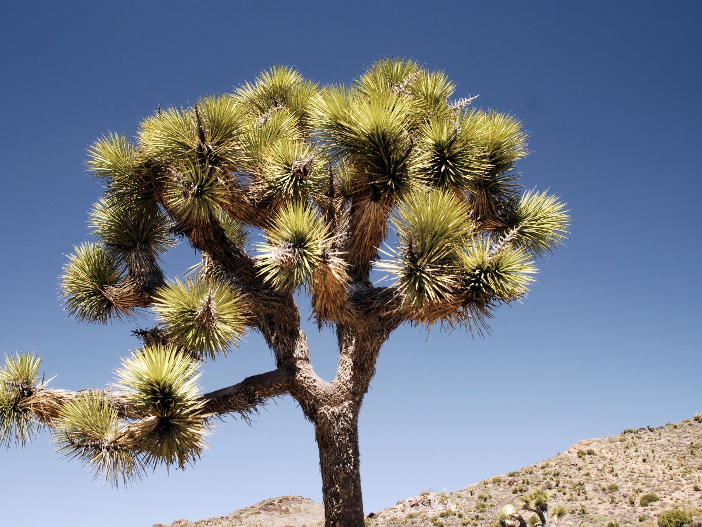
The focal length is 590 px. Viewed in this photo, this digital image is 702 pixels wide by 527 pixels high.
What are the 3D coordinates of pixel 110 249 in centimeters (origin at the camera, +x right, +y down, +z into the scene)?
(-342, -20, 836)

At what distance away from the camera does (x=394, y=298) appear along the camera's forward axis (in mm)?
7369

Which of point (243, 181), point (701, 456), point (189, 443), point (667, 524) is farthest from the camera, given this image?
point (701, 456)

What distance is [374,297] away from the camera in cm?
772

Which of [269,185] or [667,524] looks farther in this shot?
[667,524]

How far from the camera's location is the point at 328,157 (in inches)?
294

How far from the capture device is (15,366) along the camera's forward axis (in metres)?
7.20

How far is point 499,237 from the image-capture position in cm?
745

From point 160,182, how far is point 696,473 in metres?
17.2

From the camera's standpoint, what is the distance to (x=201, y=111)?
23.5ft

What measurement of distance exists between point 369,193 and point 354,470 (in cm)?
363

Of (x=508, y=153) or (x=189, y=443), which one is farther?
(x=508, y=153)

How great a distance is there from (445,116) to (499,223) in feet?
5.56

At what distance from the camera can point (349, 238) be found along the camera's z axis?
769cm

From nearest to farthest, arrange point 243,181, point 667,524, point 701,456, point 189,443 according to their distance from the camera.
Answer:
point 189,443 → point 243,181 → point 667,524 → point 701,456

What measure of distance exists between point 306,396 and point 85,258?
3.69m

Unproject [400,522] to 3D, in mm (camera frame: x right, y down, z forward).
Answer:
(1204, 6271, 14414)

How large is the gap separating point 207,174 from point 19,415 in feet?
12.2

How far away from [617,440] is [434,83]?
18.1 m

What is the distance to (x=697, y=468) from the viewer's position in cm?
1775

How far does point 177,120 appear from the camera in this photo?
727cm

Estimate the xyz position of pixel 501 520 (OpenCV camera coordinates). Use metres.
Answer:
(3.19, 5.43, 12.64)

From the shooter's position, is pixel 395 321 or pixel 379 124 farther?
pixel 395 321
